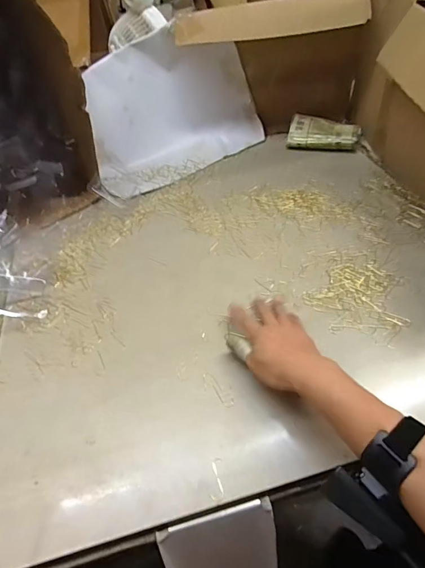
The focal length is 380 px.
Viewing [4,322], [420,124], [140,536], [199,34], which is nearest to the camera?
[140,536]

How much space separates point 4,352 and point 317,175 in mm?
643

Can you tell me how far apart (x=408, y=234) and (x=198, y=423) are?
45.2cm

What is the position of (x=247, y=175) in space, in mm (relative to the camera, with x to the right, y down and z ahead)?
(74, -228, 805)

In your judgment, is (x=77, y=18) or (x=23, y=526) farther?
(x=77, y=18)

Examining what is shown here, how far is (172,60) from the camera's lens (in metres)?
0.83

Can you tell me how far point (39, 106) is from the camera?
756 mm

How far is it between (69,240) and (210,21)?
0.50 meters

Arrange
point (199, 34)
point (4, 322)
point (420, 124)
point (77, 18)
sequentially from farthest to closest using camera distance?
point (77, 18), point (199, 34), point (420, 124), point (4, 322)

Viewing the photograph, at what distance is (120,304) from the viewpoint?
0.58m

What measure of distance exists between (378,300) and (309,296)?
0.10 metres

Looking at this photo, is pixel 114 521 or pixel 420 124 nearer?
pixel 114 521

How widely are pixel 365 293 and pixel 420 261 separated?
0.356 feet

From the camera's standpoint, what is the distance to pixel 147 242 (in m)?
0.68

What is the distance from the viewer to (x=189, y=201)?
2.503 feet

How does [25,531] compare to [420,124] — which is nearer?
[25,531]

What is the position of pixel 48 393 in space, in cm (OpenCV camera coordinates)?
(-21.2, 14.2, 49.6)

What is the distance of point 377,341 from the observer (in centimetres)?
49.6

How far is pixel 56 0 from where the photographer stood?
3.952 ft

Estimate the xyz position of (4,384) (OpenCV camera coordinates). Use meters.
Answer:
(-0.276, 0.134, 0.510)

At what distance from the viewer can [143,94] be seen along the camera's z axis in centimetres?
85.6

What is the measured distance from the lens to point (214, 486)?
1.304ft

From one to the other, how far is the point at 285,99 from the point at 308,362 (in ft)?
2.44
